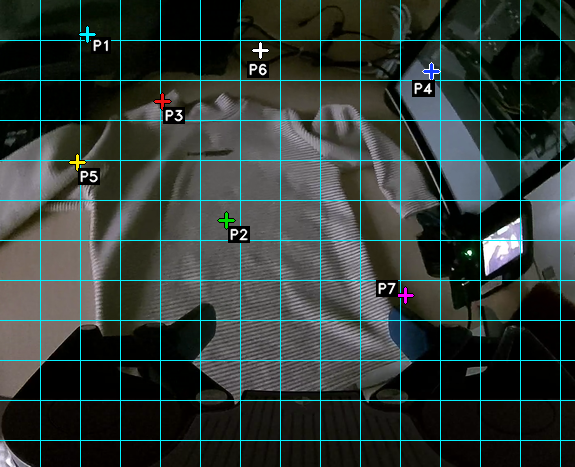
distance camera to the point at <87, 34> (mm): 224
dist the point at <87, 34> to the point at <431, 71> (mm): 526
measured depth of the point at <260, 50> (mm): 472
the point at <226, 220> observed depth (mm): 331
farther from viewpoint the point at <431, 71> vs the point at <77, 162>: point at <431, 71>
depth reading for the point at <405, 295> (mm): 367
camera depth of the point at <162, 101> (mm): 350
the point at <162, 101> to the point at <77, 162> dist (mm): 141
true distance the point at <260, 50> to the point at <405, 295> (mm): 458
